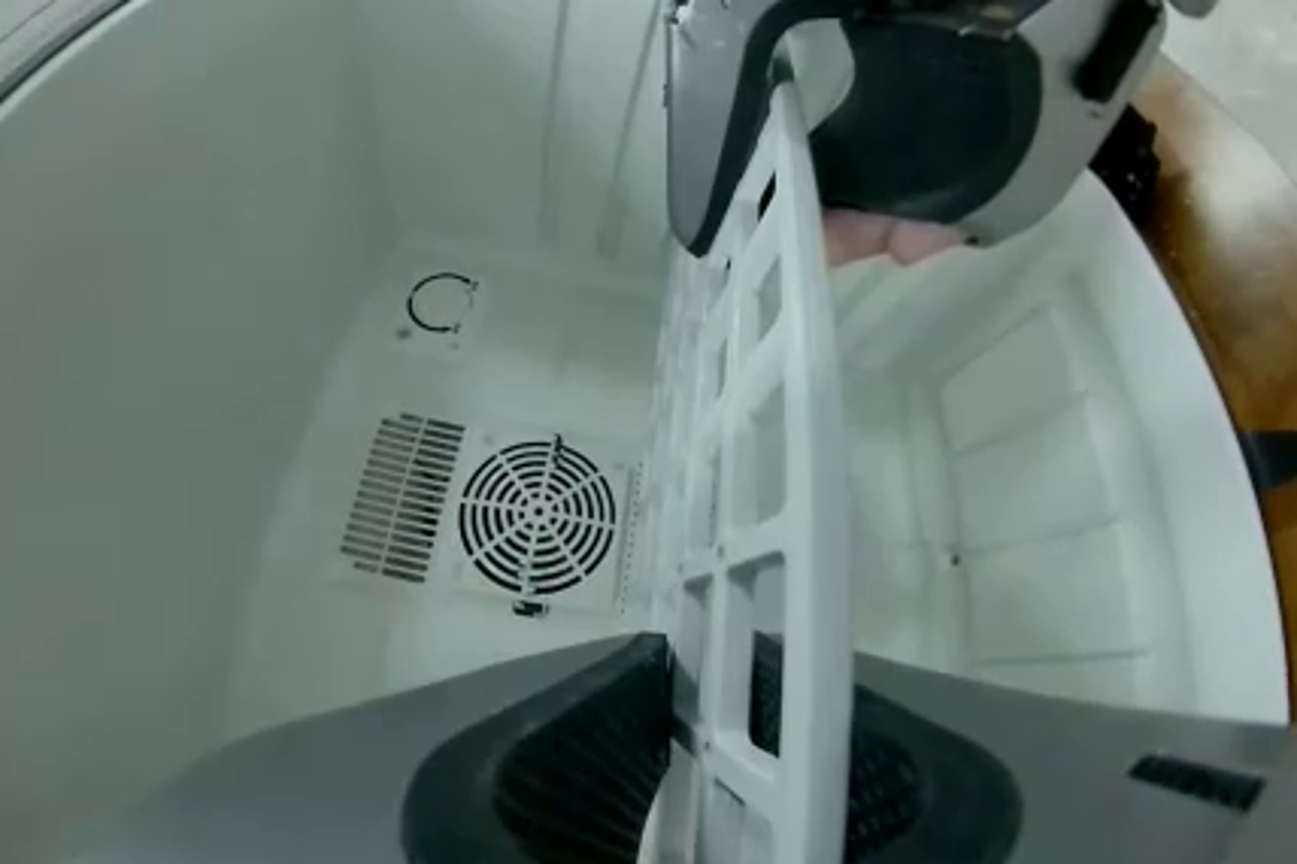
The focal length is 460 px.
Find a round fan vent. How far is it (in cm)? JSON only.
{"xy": [537, 507], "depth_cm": 24.2}
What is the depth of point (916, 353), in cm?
33.0
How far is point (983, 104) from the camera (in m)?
0.073
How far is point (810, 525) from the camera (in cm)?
7.4
